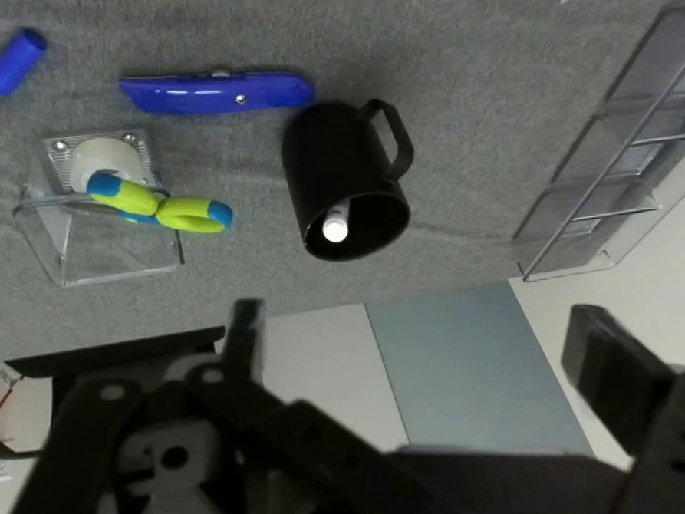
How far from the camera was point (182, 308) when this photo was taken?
665mm

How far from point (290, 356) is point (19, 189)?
158.8cm

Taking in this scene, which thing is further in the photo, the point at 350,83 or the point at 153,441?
the point at 350,83

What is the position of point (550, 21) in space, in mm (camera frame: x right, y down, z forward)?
(161, -183, 448)

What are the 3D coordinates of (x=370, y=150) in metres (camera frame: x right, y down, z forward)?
(0.020, -0.080, 0.426)

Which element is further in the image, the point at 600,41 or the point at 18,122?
the point at 600,41

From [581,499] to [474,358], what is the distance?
192.5 centimetres

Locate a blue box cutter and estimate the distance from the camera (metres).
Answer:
(216,93), 0.403 metres

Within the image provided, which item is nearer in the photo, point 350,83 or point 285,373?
point 350,83

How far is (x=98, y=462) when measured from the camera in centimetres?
8.6

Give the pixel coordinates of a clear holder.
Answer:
(120, 271)

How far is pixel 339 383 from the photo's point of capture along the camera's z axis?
1956mm

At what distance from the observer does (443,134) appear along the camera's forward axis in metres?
0.526

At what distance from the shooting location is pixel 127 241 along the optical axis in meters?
0.522

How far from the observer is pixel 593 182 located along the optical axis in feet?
2.031

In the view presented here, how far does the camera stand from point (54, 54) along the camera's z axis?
1.187 ft

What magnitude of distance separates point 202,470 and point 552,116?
0.519 metres

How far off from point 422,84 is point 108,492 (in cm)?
43.5

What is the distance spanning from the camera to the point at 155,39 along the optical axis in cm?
37.2
